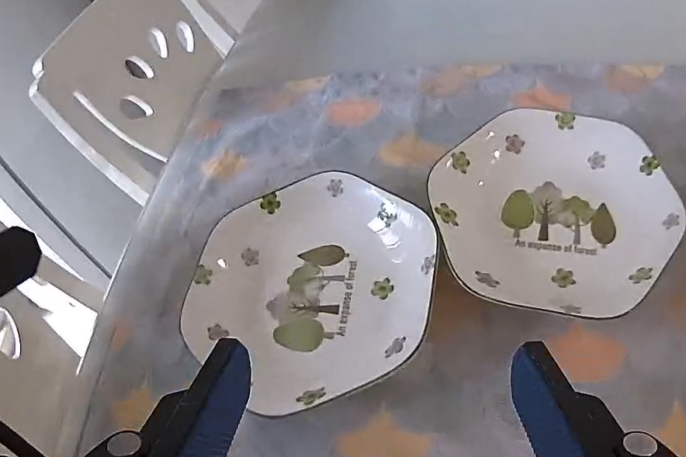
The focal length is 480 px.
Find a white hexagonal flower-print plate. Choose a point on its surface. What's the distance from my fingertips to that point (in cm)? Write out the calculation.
Where the fingertips would meet: pixel (377, 358), depth ≈ 12.9 cm
White hexagonal flower-print plate: pixel (320, 275), depth ≈ 36.6 cm
Ahead = object depth − fingertip depth = 36.6 − 12.9 = 23.7 cm
Right of the fingertips ≈ -4.2 cm
Down from the fingertips ≈ 0.2 cm
Total distance = √(ahead² + right² + down²) = √(23.7² + (-4.2)² + 0.2²) = 24.1 cm
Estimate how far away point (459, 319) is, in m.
0.323
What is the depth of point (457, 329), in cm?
31.9
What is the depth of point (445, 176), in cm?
36.4
